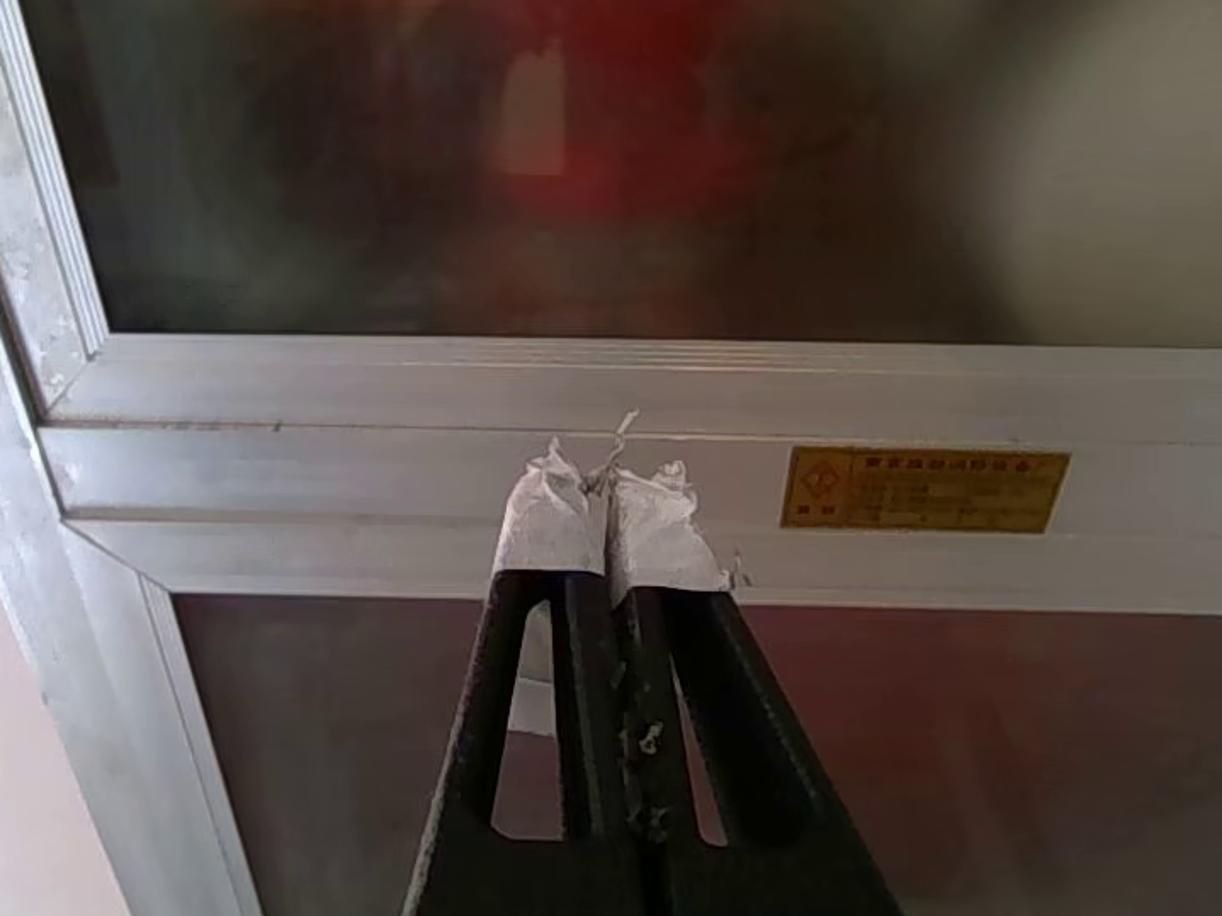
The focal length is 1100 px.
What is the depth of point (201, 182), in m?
0.337
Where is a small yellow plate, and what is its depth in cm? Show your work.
Position in the image: (923, 491)
Edges: (786, 487), (1060, 493)
Apparent span = sqrt((1060 - 786)**2 + (493 - 487)**2) = 274 px
Physical span ~ 9.2 cm
Distance from the camera = focal length * physical span / apparent span = 1100 * 9.2 / 274 = 36.9 cm
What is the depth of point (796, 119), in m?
0.317
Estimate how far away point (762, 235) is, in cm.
33.6
